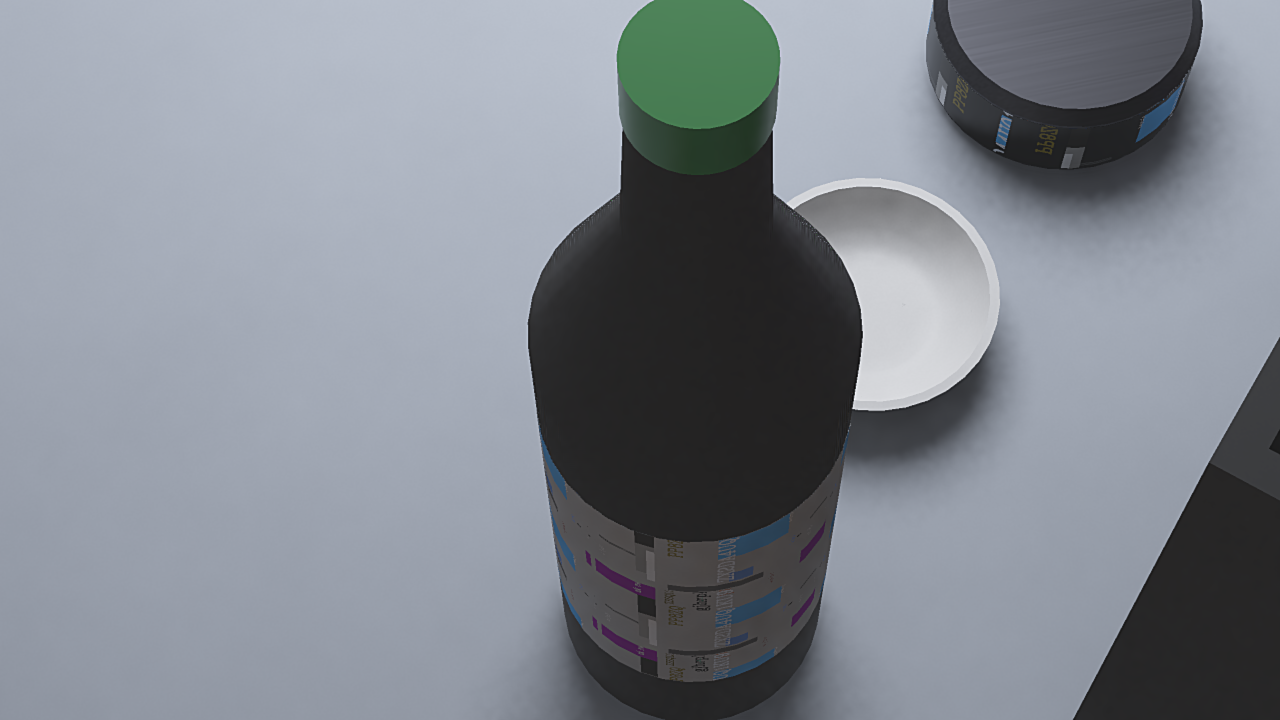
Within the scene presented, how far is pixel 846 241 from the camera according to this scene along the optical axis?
2.473 ft

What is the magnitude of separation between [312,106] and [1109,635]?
0.31m

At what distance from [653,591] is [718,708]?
10.1 centimetres

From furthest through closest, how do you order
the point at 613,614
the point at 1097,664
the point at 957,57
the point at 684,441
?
the point at 957,57, the point at 1097,664, the point at 613,614, the point at 684,441

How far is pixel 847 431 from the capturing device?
56.8 cm

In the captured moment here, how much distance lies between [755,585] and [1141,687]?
4.11 inches

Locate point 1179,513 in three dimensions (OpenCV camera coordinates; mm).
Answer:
(162, 46, 719)

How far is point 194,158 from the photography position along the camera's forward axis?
776 mm

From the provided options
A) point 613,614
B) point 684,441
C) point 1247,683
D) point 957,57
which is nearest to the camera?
point 684,441

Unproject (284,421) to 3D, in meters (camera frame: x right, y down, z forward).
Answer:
(-0.109, 0.019, 0.736)

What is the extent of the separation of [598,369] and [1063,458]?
0.837 feet

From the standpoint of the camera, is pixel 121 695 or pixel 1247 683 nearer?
pixel 1247 683

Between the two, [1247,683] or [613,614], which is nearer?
[1247,683]

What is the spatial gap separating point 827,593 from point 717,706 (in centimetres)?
5.3

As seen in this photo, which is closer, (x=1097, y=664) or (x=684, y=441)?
(x=684, y=441)

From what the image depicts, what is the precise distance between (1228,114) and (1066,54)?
0.07 meters

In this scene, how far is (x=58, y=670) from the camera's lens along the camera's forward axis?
2.310 feet

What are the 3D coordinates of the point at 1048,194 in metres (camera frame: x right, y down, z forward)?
(0.131, -0.053, 0.765)

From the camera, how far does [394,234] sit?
0.76m

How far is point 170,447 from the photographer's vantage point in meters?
0.73

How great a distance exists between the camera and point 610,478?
21.12 inches

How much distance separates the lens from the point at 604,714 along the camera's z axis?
69.6 centimetres

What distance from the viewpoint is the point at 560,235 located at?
30.00 inches
